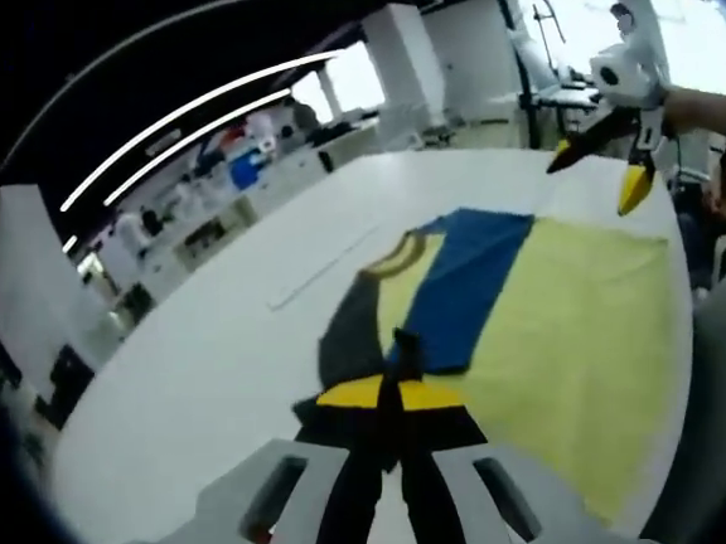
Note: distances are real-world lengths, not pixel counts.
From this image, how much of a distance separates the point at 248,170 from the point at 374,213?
2.03 m

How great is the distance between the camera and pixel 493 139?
3.14m

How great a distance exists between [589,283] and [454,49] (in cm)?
471.5

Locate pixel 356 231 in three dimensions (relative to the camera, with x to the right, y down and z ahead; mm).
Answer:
(-15, -87, 566)

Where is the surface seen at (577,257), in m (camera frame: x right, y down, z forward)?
(0.283, -0.018, 0.270)

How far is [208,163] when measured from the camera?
4.83 meters

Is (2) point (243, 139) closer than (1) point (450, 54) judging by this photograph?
No

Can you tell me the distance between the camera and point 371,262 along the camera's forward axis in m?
0.45

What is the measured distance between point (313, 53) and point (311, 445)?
6163 millimetres

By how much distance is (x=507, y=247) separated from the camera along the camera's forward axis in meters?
0.34

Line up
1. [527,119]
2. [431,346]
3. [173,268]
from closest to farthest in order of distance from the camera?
[431,346] → [527,119] → [173,268]

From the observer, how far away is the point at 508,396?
19.5 cm

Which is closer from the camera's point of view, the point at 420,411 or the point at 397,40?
the point at 420,411

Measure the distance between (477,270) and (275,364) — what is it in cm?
30.5

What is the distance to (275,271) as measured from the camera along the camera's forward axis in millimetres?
568

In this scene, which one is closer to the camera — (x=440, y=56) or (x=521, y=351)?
(x=521, y=351)

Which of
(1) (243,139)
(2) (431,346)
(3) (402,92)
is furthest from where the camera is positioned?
(1) (243,139)

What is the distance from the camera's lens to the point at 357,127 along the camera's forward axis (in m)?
2.62

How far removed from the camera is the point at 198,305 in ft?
2.01

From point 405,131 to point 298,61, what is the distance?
3769 millimetres

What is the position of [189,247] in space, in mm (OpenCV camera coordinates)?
(-2990, -397, 3888)

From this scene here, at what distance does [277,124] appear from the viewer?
515.3 centimetres

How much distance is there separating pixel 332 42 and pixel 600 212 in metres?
5.82
